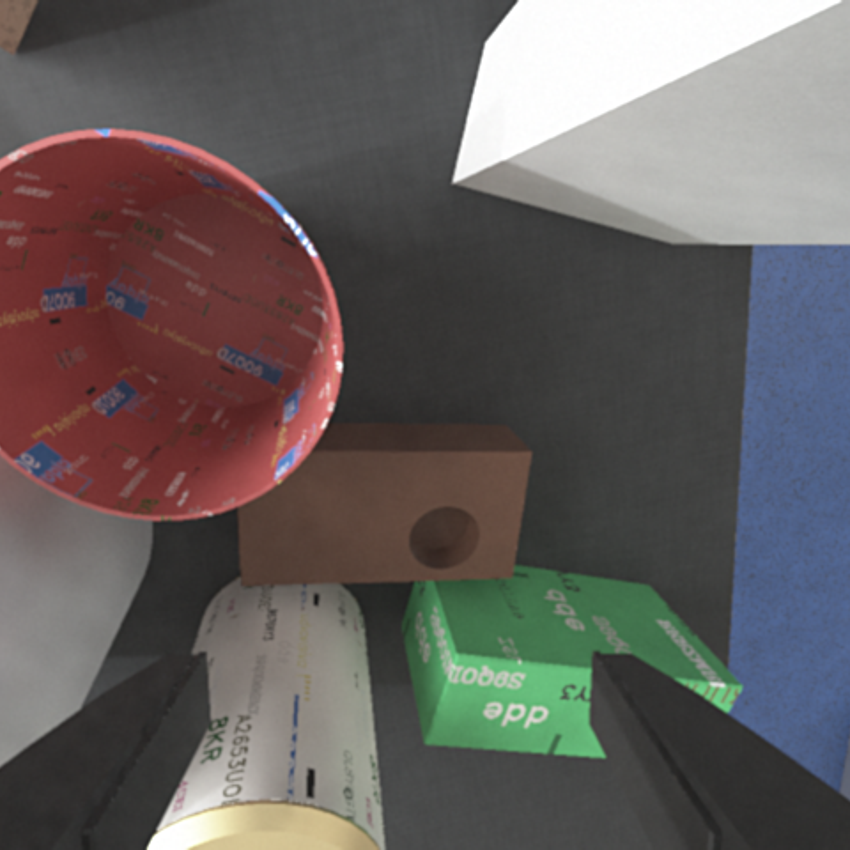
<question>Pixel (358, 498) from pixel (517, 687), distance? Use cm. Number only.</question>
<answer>9.0</answer>
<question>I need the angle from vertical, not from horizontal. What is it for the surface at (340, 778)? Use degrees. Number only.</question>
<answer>0</answer>
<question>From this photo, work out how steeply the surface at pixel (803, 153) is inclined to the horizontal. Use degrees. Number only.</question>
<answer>90</answer>
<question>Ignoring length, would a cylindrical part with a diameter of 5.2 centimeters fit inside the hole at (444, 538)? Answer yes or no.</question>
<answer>no</answer>
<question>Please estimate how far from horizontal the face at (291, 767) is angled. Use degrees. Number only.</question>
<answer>90</answer>
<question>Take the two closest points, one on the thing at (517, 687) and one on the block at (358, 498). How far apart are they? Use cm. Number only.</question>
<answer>0.6</answer>
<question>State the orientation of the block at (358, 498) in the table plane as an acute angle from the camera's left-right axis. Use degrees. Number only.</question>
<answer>4</answer>
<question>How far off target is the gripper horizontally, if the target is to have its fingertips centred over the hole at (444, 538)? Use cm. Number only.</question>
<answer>4.4</answer>
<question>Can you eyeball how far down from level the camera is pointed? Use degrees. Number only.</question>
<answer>68</answer>
